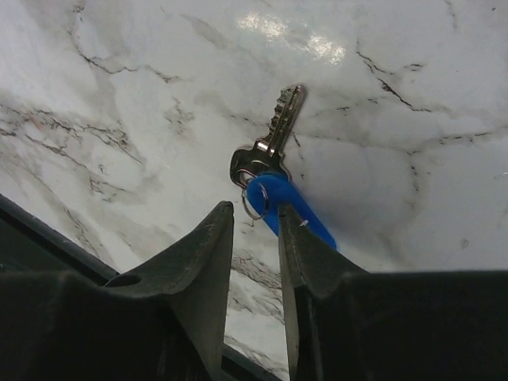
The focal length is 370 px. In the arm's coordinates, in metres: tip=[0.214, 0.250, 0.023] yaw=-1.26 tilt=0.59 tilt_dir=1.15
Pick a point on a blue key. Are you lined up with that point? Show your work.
Blue key: at (280, 191)
Spot straight below the gripper: (261, 202)
Offset right in the picture ≈ 0.009 m
Offset up in the picture ≈ 0.008 m
Picture right, in the arm's axes = (cos(yaw), sin(yaw)) = (cos(-1.26), sin(-1.26)) = (0.306, -0.952)
Picture up, in the arm's axes = (-sin(yaw), cos(yaw)) = (0.952, 0.306)
Move = offset right · picture right + offset up · picture up = 0.009 · (0.306, -0.952) + 0.008 · (0.952, 0.306) = (0.010, -0.006) m
Goal = tip + move = (0.214, 0.250) + (0.010, -0.006) = (0.224, 0.244) m
Length of the move = √(0.010² + (-0.006)²) = 0.012 m
Lined up (within 0.02 m)? 0.012 < 0.02, so yes
